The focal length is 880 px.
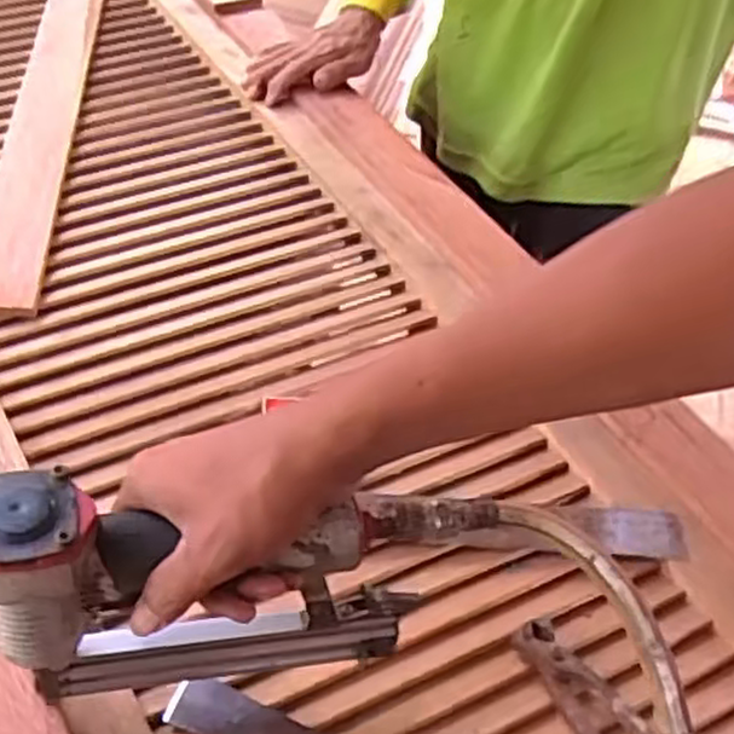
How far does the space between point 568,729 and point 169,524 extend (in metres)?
0.310

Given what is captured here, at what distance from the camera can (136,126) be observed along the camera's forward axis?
991 mm

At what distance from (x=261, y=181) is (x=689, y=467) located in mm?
497

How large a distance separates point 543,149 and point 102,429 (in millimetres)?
625

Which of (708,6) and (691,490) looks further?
(708,6)

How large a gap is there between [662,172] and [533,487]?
503 millimetres

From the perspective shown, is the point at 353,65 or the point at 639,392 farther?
the point at 353,65

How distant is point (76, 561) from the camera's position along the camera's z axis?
0.371m

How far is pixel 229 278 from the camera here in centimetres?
81.2

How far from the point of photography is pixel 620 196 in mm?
1060

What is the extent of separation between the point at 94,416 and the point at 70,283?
0.163 meters

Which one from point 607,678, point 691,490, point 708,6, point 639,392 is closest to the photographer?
point 639,392

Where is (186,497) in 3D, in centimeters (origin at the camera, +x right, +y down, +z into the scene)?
(-8.3, 6.0, 39.0)

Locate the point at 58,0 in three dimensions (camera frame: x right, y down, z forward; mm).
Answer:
(-395, -461, 1133)

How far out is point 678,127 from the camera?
1035mm

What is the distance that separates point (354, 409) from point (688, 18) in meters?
0.758

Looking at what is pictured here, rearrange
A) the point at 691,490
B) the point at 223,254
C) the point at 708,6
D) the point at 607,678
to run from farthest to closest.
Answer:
1. the point at 708,6
2. the point at 223,254
3. the point at 691,490
4. the point at 607,678

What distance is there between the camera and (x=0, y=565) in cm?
35.1

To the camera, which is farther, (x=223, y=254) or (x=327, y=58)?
(x=327, y=58)

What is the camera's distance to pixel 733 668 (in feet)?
2.024

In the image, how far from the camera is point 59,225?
843mm

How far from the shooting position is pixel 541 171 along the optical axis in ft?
3.510

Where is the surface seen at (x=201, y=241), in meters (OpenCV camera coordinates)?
(-0.160, -0.118, 0.842)
